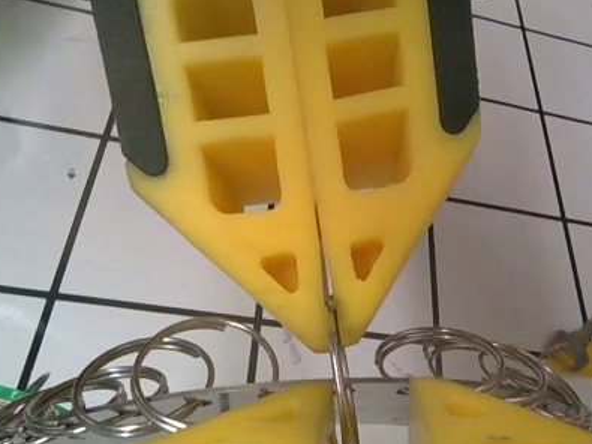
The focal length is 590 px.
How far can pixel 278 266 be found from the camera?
88 millimetres

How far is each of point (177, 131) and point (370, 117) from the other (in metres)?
0.027

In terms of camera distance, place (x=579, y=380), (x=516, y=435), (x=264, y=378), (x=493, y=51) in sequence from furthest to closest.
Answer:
(x=493, y=51), (x=579, y=380), (x=264, y=378), (x=516, y=435)

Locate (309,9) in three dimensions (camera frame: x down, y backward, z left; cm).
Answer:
(-2.9, -8.0, -0.2)

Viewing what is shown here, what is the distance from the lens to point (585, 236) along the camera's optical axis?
38.6cm

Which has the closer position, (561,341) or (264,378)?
(264,378)

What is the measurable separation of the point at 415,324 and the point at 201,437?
10.52 inches

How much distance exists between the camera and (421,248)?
1.167ft

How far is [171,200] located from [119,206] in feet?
0.851

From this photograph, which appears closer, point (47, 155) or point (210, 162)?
point (210, 162)

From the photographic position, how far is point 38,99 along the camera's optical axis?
1.176 ft

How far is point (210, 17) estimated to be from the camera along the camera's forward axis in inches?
3.42

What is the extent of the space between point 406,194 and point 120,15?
1.83 inches

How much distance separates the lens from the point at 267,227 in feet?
0.277

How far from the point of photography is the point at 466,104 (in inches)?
3.19

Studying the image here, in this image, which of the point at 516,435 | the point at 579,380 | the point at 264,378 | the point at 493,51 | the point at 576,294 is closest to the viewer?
the point at 516,435

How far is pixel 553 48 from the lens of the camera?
489mm

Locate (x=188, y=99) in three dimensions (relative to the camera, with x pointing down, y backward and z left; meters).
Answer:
(-0.017, -0.083, 0.015)

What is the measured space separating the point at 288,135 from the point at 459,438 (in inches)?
1.76

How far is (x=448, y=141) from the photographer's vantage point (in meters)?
0.082

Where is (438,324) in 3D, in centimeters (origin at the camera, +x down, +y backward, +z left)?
(5.8, -33.1, -8.1)

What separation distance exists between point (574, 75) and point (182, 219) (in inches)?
18.98

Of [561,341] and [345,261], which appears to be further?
[561,341]
